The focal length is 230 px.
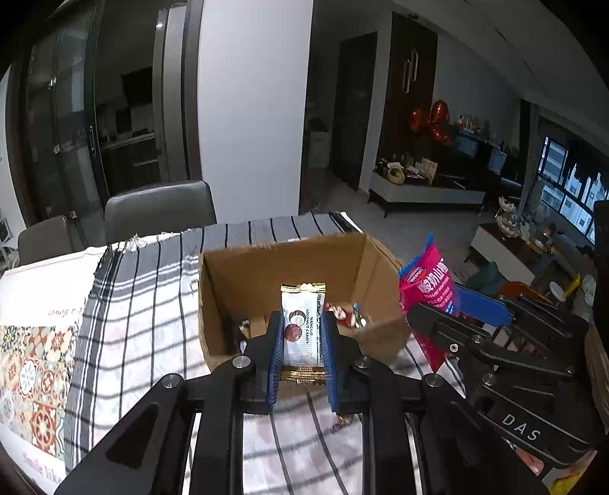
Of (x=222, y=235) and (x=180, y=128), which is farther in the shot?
(x=180, y=128)

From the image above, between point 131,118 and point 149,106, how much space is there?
13.43 inches

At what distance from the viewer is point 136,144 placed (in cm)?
221.3

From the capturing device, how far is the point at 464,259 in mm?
1835

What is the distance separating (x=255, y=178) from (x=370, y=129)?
68.27 inches

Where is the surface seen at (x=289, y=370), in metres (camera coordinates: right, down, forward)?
(-0.006, 0.056, 0.109)

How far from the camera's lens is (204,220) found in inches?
24.58

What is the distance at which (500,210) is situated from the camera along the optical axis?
58.81 inches

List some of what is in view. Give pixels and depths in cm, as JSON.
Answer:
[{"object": "open brown cardboard box", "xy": [301, 274], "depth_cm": 33.6}]

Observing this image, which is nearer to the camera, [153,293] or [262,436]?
[262,436]

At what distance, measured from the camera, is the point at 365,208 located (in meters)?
2.446

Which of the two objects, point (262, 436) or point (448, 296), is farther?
point (262, 436)

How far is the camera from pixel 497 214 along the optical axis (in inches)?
58.57

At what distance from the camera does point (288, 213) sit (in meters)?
1.548

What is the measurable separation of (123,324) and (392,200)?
7.743 feet

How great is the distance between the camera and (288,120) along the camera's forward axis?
115.7 centimetres

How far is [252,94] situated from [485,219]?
348.4 cm

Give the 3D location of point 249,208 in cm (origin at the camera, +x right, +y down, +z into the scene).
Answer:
(-33.0, -32.3, 143.6)
